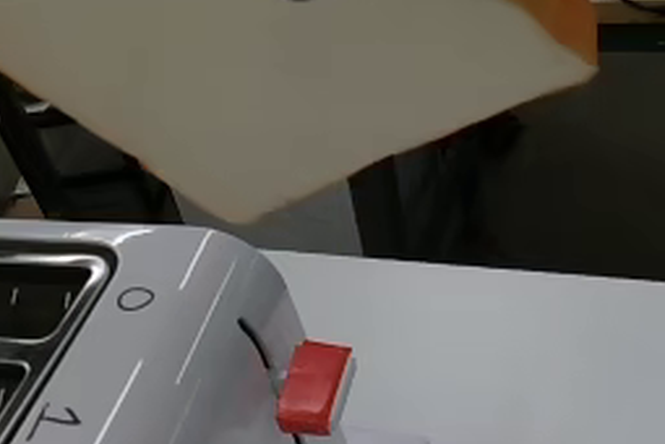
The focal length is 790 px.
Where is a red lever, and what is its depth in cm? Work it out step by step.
Pixel: (316, 387)
Endpoints: (286, 382), (344, 397)
Size in the image = √((344 − 286)² + (397 − 382)²) = 60 px
Actual size ≈ 2.1 cm
Depth = focal length × actual size / size in the image = 790 × 2.1 / 60 = 27.6 cm
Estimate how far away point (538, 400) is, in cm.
47.5
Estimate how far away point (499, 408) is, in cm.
47.7
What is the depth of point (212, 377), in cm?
25.5
